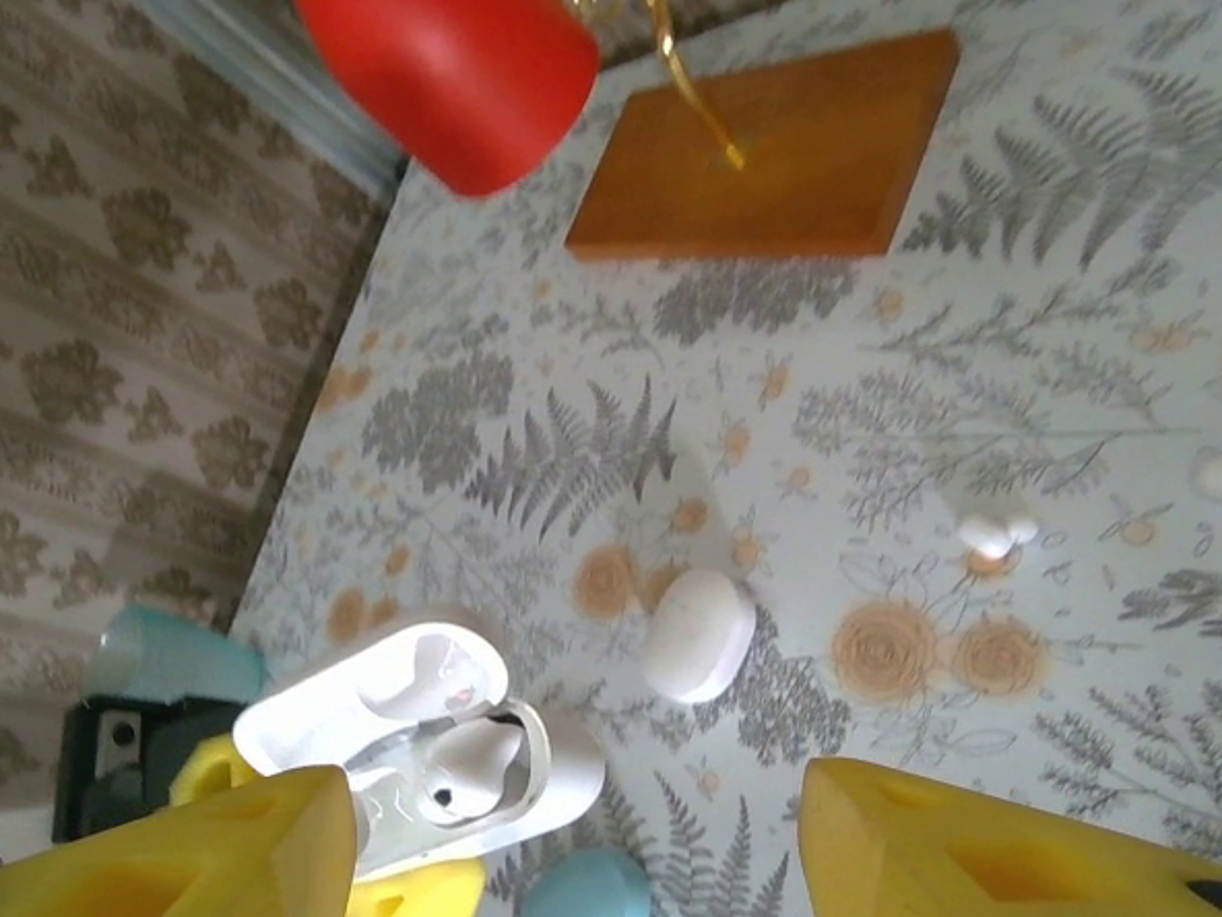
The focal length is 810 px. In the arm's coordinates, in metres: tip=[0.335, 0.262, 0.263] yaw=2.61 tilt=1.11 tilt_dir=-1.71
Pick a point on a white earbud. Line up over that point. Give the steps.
White earbud: pixel (467, 759)
Where the gripper would land: (1040, 902)
Offset right in the picture ≈ -0.040 m
Offset up in the picture ≈ 0.015 m
Picture right, in the arm's axes = (cos(yaw), sin(yaw)) = (cos(2.61), sin(2.61)) = (-0.862, 0.507)
Picture up, in the arm's axes = (-sin(yaw), cos(yaw)) = (-0.507, -0.862)
Move = offset right * picture right + offset up * picture up = -0.040 * (-0.862, 0.507) + 0.015 * (-0.507, -0.862) = (0.027, -0.033) m
Goal = tip + move = (0.335, 0.262) + (0.027, -0.033) = (0.362, 0.229) m
Length of the move = sqrt(0.027^2 + (-0.033)^2) = 0.043 m
Lined up before the move (within 0.02 m)? 0.043 >= 0.02, so no
